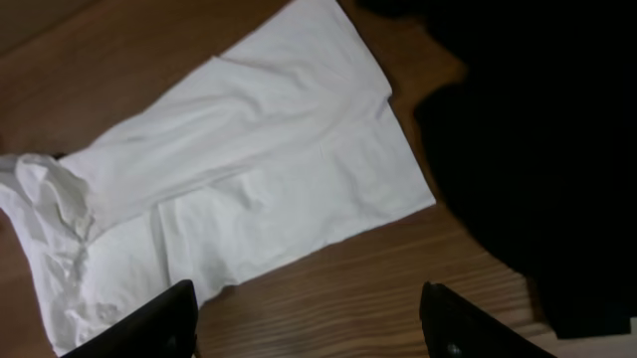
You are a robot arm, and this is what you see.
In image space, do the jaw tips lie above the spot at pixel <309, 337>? Yes.
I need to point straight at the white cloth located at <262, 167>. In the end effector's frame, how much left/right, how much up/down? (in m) You'd move 0.077 m to the left and 0.104 m down.
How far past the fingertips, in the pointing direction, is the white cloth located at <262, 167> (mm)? Close to 346 mm.
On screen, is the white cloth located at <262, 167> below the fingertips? No.
